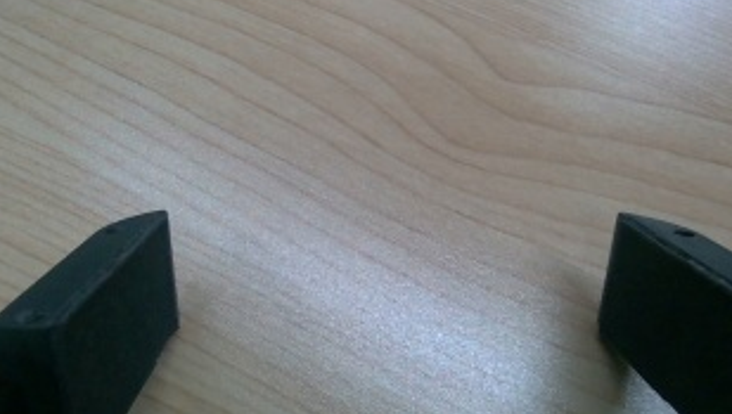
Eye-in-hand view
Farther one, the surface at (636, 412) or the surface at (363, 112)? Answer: surface at (363, 112)
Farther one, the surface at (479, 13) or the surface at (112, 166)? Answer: surface at (479, 13)
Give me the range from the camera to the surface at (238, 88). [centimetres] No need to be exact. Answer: 13
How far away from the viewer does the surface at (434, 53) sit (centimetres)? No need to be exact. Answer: 13
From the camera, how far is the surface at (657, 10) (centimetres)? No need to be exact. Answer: 15
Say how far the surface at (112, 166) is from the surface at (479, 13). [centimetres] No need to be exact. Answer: 10
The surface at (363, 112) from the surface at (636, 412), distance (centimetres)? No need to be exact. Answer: 8
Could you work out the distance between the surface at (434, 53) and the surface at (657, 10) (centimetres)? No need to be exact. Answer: 7
